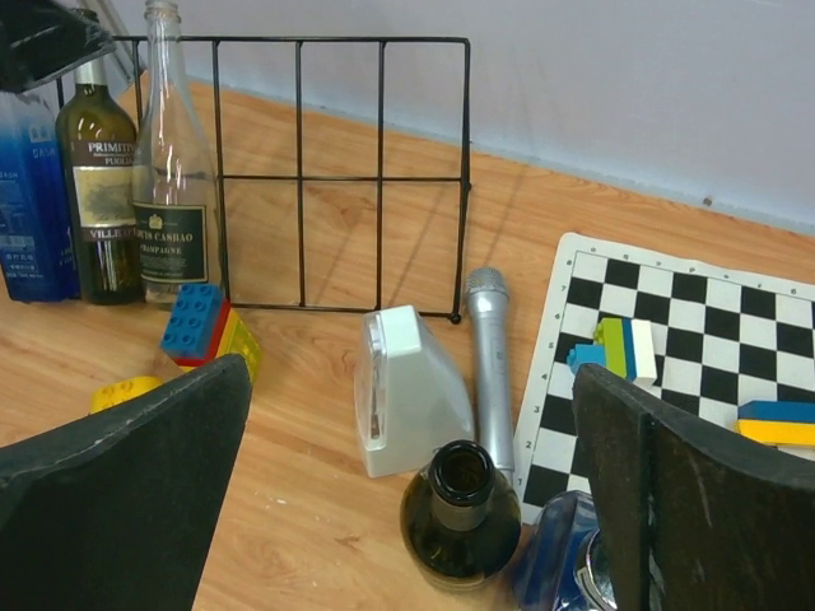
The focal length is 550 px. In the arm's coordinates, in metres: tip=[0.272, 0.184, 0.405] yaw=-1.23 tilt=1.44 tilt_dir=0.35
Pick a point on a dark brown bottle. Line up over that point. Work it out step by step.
Dark brown bottle: pixel (460, 502)
Going straight down, the gripper lands at: (426, 470)
Gap right in the picture ≈ 0.014 m
Gap up in the picture ≈ -0.014 m
Picture right, in the arm's axes = (cos(yaw), sin(yaw)) = (cos(-1.23), sin(-1.23)) = (0.334, -0.942)
Picture up, in the arm's axes = (-sin(yaw), cos(yaw)) = (0.942, 0.334)
Move = gap right × picture right + gap up × picture up = 0.014 × (0.334, -0.942) + (-0.014) × (0.942, 0.334) = (-0.009, -0.018) m
Target = tip + move = (0.272, 0.184) + (-0.009, -0.018) = (0.263, 0.166) m
Length of the move = √((-0.009)² + (-0.018)²) = 0.02012 m
Lined up already (within 0.02 m)? 0.02012 ≥ 0.02, so no
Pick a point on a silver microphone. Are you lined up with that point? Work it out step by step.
Silver microphone: pixel (485, 287)
Going straight down, the gripper lands at: (426, 470)
Gap right in the picture ≈ 0.049 m
Gap up in the picture ≈ 0.254 m
Picture right, in the arm's axes = (cos(yaw), sin(yaw)) = (cos(-1.23), sin(-1.23)) = (0.334, -0.942)
Picture up, in the arm's axes = (-sin(yaw), cos(yaw)) = (0.942, 0.334)
Move = gap right × picture right + gap up × picture up = 0.049 × (0.334, -0.942) + 0.254 × (0.942, 0.334) = (0.256, 0.039) m
Target = tip + move = (0.272, 0.184) + (0.256, 0.039) = (0.528, 0.223) m
Length of the move = √(0.256² + 0.039²) = 0.259 m
Lined up (within 0.02 m)? 0.259 ≥ 0.02, so no
